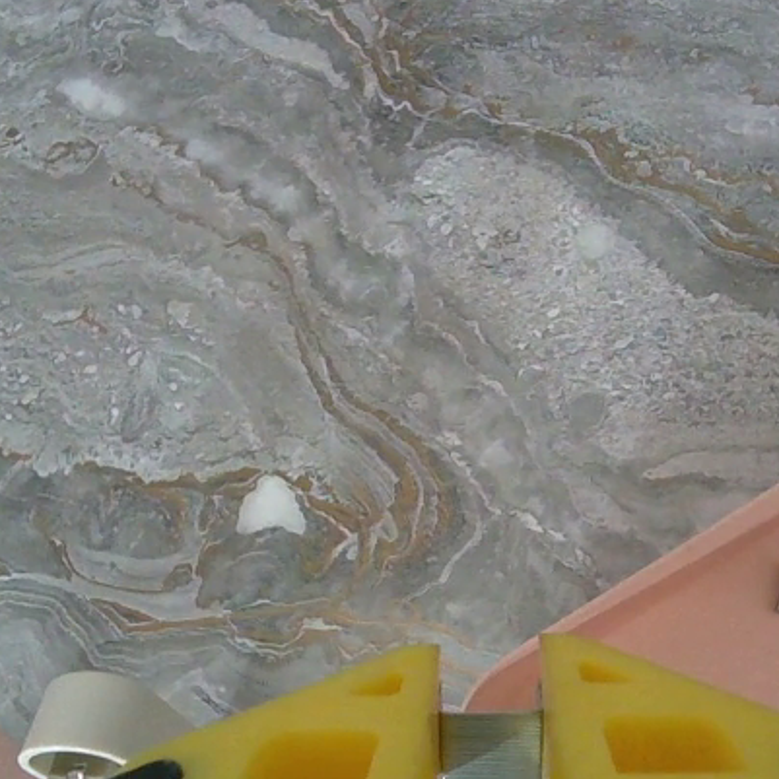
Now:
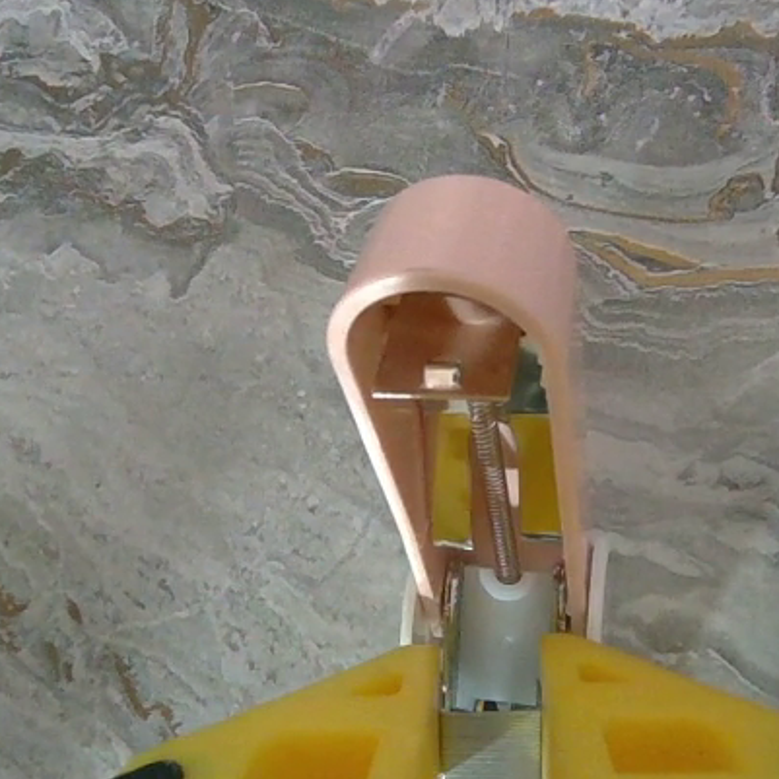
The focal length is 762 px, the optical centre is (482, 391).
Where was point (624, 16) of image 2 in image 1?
[131, 467]
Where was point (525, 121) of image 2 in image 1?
[74, 530]
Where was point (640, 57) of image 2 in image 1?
[137, 492]
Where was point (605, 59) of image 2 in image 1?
[119, 493]
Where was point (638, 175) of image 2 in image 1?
[128, 564]
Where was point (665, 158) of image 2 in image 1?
[143, 554]
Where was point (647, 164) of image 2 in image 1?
[134, 557]
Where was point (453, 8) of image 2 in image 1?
[44, 459]
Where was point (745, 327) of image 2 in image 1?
[174, 656]
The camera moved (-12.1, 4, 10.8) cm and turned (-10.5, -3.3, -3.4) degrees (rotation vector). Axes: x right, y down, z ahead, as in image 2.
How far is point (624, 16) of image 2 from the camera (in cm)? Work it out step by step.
Same point in image 1: (131, 467)
Lens distortion: small
With the camera's turn undone = (131, 467) rotated by (10.5, 3.3, 3.4) degrees = (183, 308)
Shift in x = 183 − 624 = -441 px
Pixels from centre = 183 − 482 = -299 px
Depth = (focal length × move right − pixels from centre × move ahead) ÷ shift = (762 × (-12.1) − (-299) × 10.8) ÷ (-441) = (-9220.2 − (-3229.2)) ÷ (-441) = -5991 ÷ (-441) = 13.6 cm
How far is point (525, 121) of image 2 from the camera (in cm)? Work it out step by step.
Same point in image 1: (74, 530)
Lens distortion: small
With the camera's turn undone = (74, 530) rotated by (10.5, 3.3, 3.4) degrees = (131, 365)
Shift in x = 131 − 525 = -394 px
Pixels from centre = 131 − 482 = -351 px
Depth = (focal length × move right − pixels from centre × move ahead) ÷ shift = (762 × (-12.1) − (-351) × 10.8) ÷ (-394) = (-9220.2 − (-3790.8)) ÷ (-394) = -5429.4 ÷ (-394) = 13.8 cm
